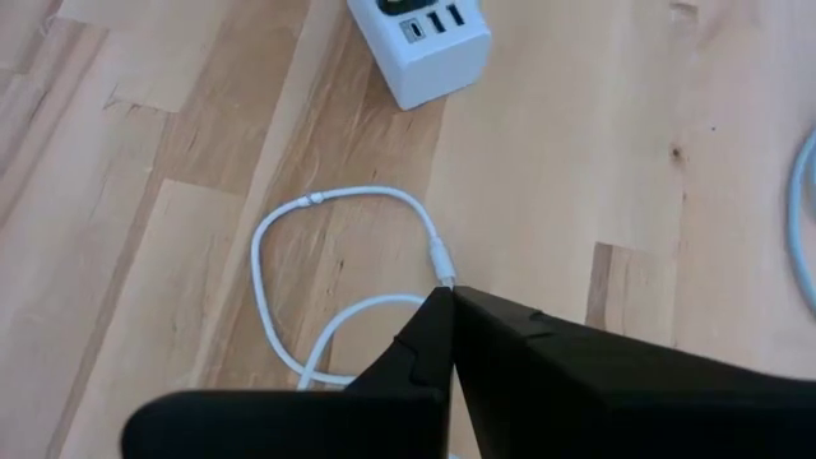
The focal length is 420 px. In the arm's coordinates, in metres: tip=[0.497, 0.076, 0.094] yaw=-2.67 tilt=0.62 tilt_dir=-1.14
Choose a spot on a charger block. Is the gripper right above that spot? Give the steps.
Charger block: at (429, 42)
Going straight down, the gripper lands at: (424, 319)
Error right in the picture ≈ 0.000 m
Error up in the picture ≈ 0.120 m
Picture right, in the arm's axes = (cos(yaw), sin(yaw)) = (cos(-2.67), sin(-2.67)) = (-0.891, -0.454)
Picture up, in the arm's axes = (-sin(yaw), cos(yaw)) = (0.454, -0.891)
Move = error right × picture right + error up × picture up = 0.000 × (-0.891, -0.454) + 0.120 × (0.454, -0.891) = (0.054, -0.107) m
Target = tip + move = (0.497, 0.076) + (0.054, -0.107) = (0.551, -0.031) m
Length of the move = √(0.054² + (-0.107)²) = 0.120 m
Lined up (within 0.02 m)? 0.120 ≥ 0.02, so no
